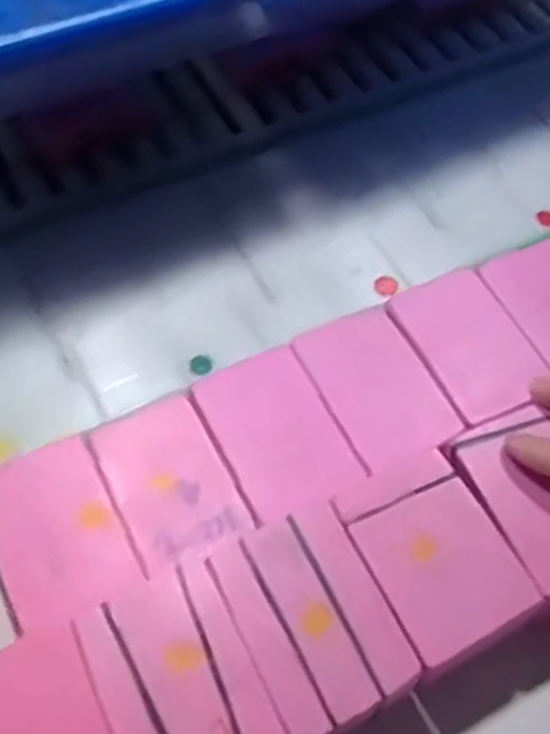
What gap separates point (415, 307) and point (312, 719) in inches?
6.86

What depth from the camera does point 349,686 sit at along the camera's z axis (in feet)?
1.002

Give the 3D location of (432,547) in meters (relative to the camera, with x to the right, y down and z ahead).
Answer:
(0.055, 0.063, 0.326)

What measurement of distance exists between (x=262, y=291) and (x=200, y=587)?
147mm

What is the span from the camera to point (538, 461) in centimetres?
33.8

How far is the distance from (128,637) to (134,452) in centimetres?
7.7

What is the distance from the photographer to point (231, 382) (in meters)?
0.378

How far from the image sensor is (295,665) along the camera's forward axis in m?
0.308

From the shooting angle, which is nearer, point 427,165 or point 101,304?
point 101,304

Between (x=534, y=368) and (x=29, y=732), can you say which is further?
(x=534, y=368)

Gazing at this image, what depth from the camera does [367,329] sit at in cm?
39.2

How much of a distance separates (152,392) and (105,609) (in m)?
0.103

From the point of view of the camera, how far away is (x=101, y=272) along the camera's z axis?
0.419 metres

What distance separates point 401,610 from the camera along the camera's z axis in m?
0.317

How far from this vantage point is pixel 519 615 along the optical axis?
0.317 m

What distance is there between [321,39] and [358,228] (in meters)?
0.151

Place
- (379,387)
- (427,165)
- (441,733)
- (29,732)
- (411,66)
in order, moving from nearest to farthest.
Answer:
(29,732)
(441,733)
(379,387)
(427,165)
(411,66)

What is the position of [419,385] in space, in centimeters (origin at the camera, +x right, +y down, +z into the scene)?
(6.0, 0.7, 37.9)

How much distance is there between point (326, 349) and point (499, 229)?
12.4 cm

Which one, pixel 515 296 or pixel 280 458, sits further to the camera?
pixel 515 296

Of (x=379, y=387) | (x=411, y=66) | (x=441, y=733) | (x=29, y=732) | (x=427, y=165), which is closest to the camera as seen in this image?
(x=29, y=732)

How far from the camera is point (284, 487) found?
1.156ft

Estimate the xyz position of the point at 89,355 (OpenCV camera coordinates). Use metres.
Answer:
(-0.081, -0.006, 0.397)
